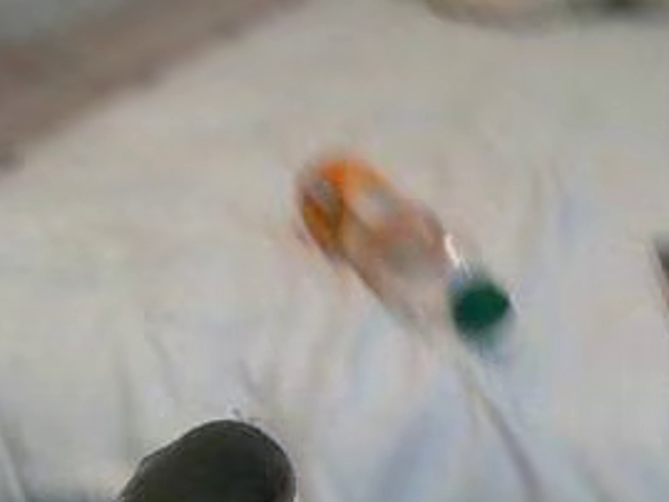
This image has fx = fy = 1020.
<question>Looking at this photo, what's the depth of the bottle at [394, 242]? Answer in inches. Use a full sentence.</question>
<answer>The bottle at [394, 242] appears at a camera distance of 23.2 inches.</answer>
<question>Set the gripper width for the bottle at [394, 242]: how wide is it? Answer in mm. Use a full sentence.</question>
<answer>To grasp the bottle at [394, 242], the gripper must open about 59 millimetres.</answer>
